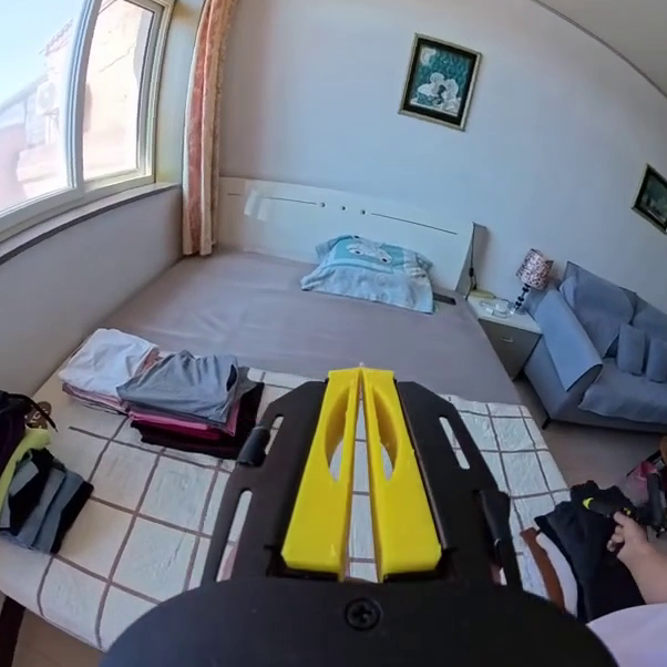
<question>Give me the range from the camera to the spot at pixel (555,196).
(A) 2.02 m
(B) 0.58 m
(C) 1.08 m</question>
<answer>A</answer>
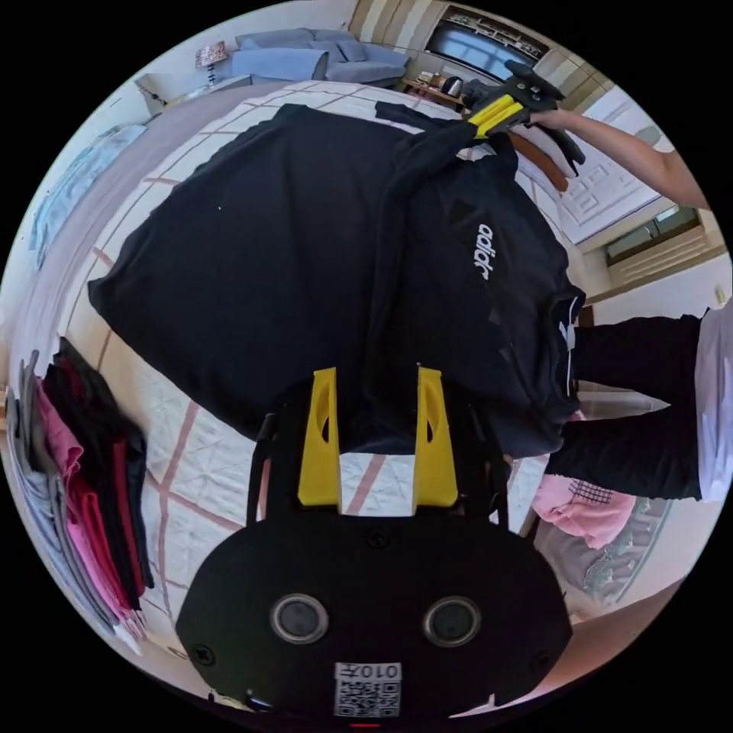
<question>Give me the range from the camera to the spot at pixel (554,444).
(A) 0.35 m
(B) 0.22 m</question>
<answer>B</answer>
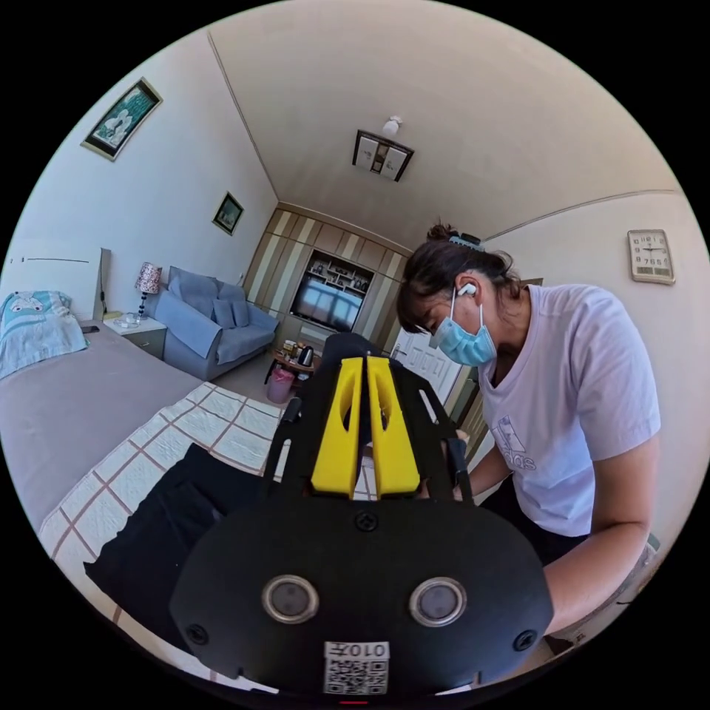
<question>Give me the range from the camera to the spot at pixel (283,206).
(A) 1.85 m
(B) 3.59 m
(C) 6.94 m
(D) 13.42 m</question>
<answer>B</answer>
